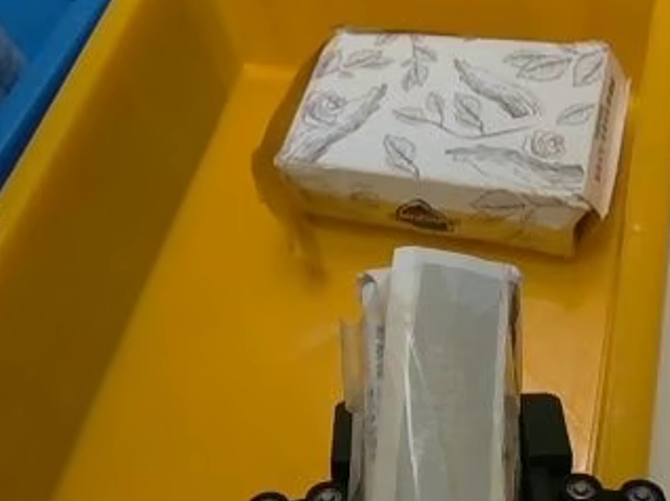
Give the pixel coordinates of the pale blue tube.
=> pale blue tube not found
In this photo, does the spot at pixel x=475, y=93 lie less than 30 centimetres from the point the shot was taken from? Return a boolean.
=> true
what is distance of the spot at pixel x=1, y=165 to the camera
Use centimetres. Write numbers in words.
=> twenty-four centimetres
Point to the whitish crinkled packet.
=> x=439, y=401
